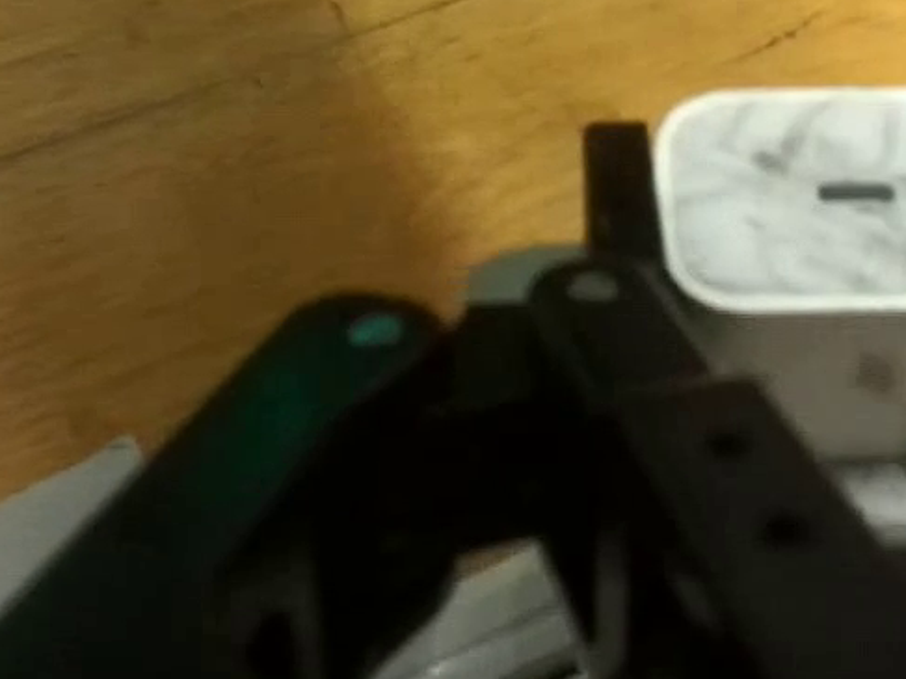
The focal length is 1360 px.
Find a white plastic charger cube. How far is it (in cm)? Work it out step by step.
Position in the image: (862, 209)
Endpoints: (858, 88), (868, 459)
Size in pixels = sqrt((868 - 858)^2 + (459 - 88)^2) = 371 px
Real size: about 4.3 cm
Distance from the camera = focal length * real size / size in pixels = 1360 * 4.3 / 371 = 15.8 cm
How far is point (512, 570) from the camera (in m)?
0.171
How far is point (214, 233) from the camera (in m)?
0.223
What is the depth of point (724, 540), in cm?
8.8
